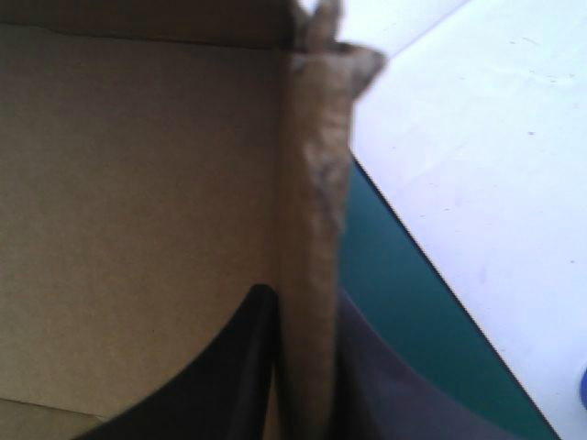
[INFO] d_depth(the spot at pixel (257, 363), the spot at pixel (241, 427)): 23 mm
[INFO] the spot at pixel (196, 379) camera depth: 75 mm
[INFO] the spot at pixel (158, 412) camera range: 65 mm
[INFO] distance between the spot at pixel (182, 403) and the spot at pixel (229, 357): 16 mm
